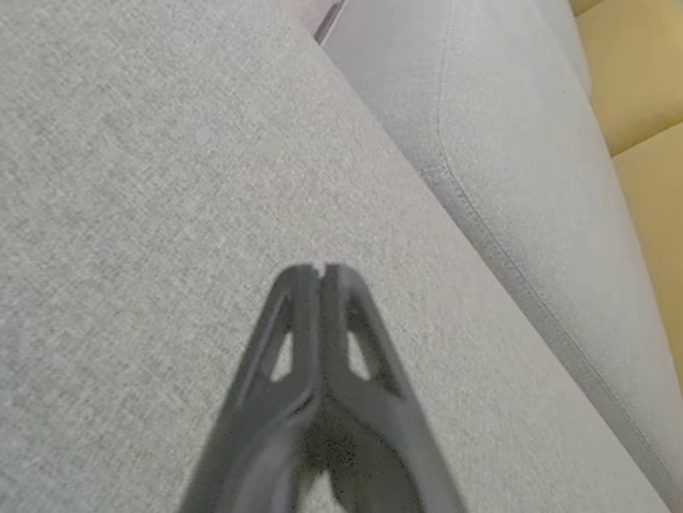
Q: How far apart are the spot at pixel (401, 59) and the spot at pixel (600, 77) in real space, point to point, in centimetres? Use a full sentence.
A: The real-world distance between the spot at pixel (401, 59) and the spot at pixel (600, 77) is approximately 145 cm.
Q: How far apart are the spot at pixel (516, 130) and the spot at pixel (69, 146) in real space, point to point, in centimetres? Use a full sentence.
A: The real-world distance between the spot at pixel (516, 130) and the spot at pixel (69, 146) is approximately 63 cm.
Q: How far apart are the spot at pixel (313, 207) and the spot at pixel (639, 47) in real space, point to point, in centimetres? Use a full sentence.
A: The real-world distance between the spot at pixel (313, 207) and the spot at pixel (639, 47) is approximately 205 cm.
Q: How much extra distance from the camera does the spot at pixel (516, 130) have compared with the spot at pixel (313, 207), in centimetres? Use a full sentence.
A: The range offset of the spot at pixel (516, 130) beyond the spot at pixel (313, 207) is 47 cm.
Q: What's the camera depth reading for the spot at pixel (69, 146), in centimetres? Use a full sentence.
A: The distance between the lens and the spot at pixel (69, 146) is 18 cm.
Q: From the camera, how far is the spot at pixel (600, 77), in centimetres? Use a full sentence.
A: From the lens, the spot at pixel (600, 77) is about 204 cm away.
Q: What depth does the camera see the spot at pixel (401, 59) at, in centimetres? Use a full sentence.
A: The scene depth at the spot at pixel (401, 59) is 78 cm.
